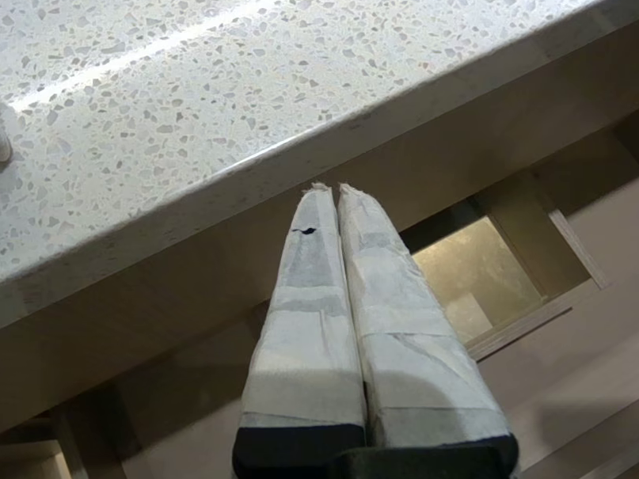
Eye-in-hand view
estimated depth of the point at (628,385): 75.0 centimetres
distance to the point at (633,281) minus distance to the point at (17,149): 61.6 centimetres
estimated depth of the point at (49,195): 17.8 centimetres
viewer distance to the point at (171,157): 18.5 centimetres
